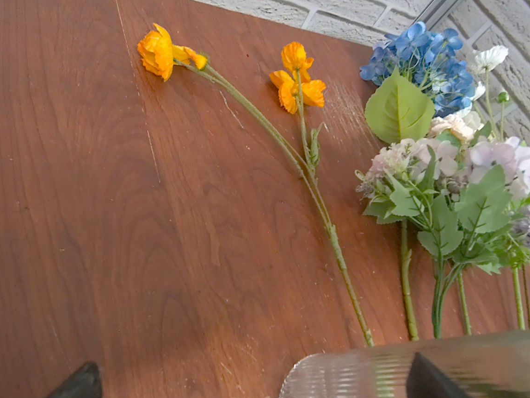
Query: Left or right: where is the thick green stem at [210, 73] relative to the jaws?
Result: Left, I think.
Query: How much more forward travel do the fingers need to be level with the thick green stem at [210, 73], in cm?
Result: The thick green stem at [210, 73]: 32.8 centimetres.
